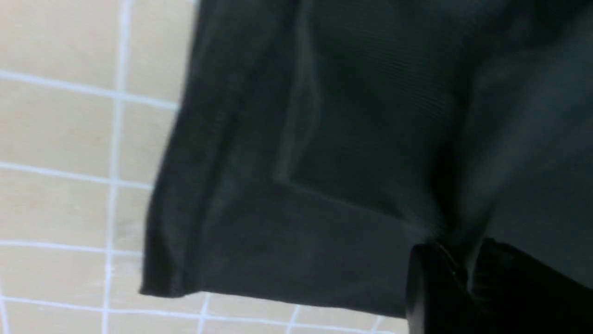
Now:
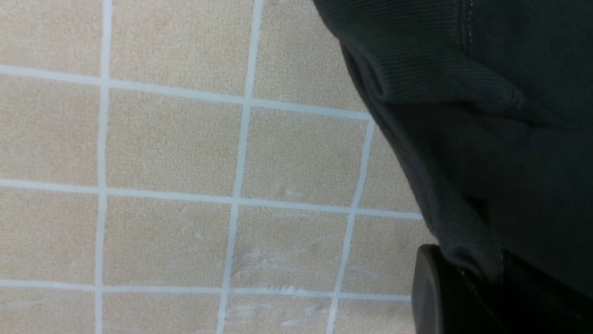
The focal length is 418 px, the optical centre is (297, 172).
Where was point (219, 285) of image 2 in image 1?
[103, 247]
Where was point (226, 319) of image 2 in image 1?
[112, 273]
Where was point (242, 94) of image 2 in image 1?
[113, 89]
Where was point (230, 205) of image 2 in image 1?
[108, 185]
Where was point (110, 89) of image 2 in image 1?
out of view
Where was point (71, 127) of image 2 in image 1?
out of view
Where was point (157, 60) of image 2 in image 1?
[18, 48]
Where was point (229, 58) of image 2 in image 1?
[95, 53]
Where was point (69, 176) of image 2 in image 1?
out of view
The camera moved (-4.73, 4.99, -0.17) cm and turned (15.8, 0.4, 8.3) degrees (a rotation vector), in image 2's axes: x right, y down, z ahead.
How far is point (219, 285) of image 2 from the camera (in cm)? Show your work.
Match in image 1: (103, 247)
Lens distortion: small
Corrected for the turn = (103, 247) rotated by (-15.8, -0.4, -8.3) degrees = (102, 408)
Disparity in y = 408 − 285 = 123 px
Pixels from centre = 408 − 172 = 236 px
Depth = (focal length × move down − pixels from centre × move ahead) ÷ disparity = (418 × 4.99 − 236 × (-0.17)) ÷ 123 = (2085.82 − (-40.12)) ÷ 123 = 2125.94 ÷ 123 = 17.3 cm
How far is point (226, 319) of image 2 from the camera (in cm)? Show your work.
Match in image 1: (112, 273)
Lens distortion: small
Corrected for the turn = (112, 273) rotated by (-15.8, -0.4, -8.3) degrees = (113, 439)
Disparity in y = 439 − 319 = 120 px
Pixels from centre = 439 − 172 = 267 px
Depth = (focal length × move down − pixels from centre × move ahead) ÷ disparity = (418 × 4.99 − 267 × (-0.17)) ÷ 120 = (2085.82 − (-45.39)) ÷ 120 = 2131.21 ÷ 120 = 17.8 cm
